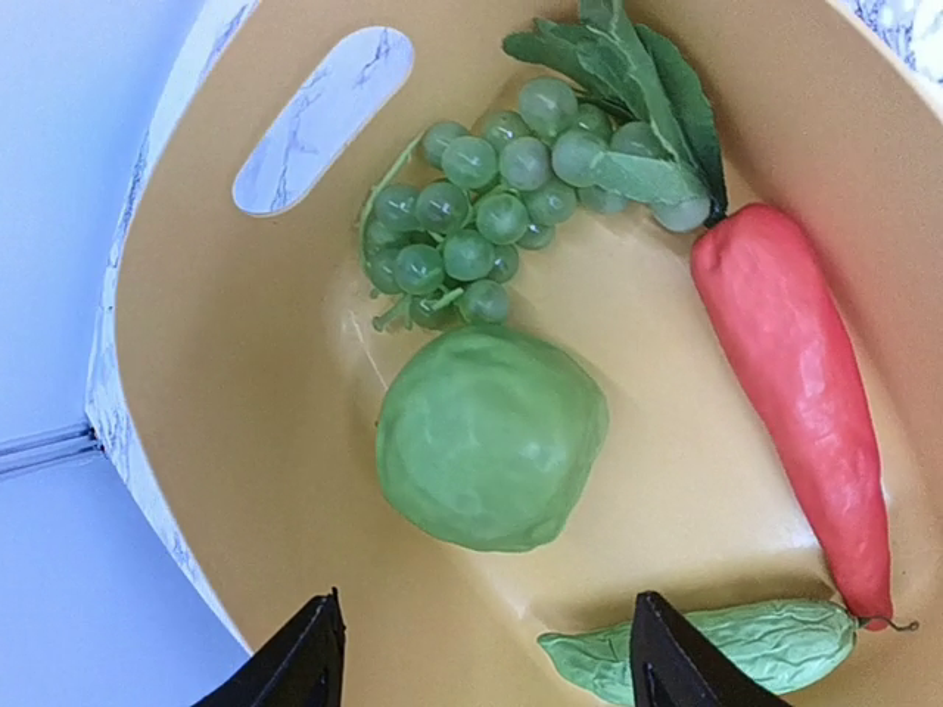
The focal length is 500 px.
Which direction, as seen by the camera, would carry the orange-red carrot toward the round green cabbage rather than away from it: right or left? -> left
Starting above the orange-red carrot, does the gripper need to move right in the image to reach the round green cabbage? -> no
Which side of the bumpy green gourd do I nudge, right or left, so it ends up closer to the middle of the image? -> right
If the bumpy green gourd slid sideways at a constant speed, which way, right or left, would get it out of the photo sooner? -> right
